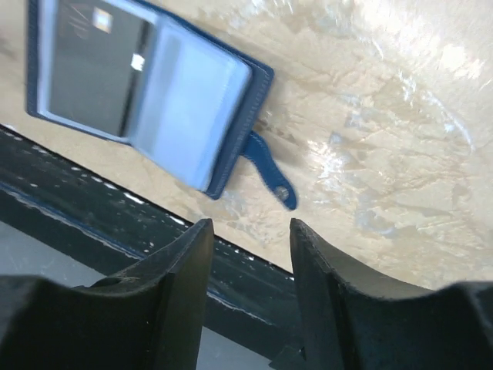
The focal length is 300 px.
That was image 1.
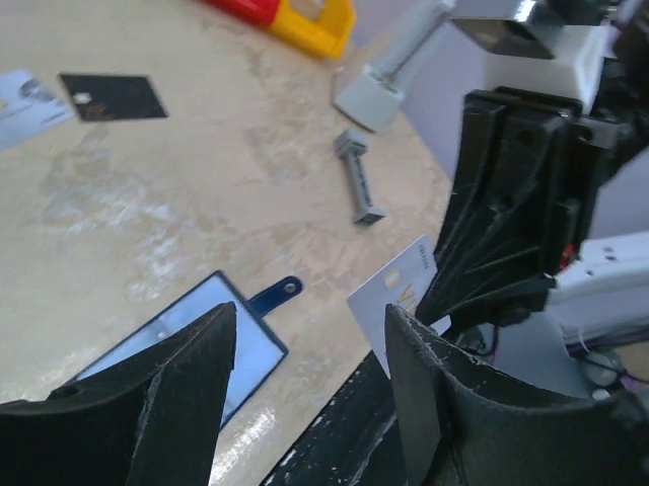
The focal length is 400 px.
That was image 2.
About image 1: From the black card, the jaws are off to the right as seen in the photo.
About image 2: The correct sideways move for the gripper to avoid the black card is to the right.
